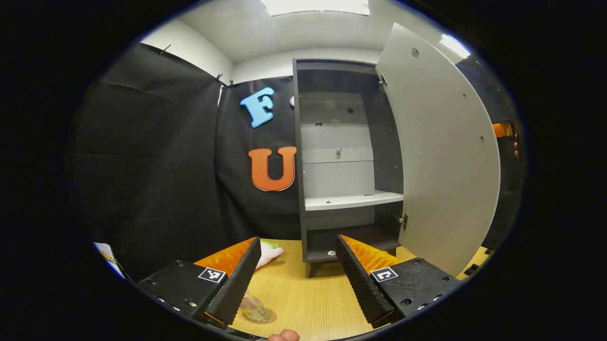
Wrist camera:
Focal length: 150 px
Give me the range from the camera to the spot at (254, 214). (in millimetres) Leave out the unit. 863
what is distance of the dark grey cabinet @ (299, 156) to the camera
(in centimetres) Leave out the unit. 41.2
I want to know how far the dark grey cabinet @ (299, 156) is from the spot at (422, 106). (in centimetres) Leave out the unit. 38.3
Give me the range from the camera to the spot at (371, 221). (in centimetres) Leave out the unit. 64.2
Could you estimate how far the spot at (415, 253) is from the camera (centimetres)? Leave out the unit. 29.0
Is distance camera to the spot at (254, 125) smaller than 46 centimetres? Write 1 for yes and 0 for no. 0
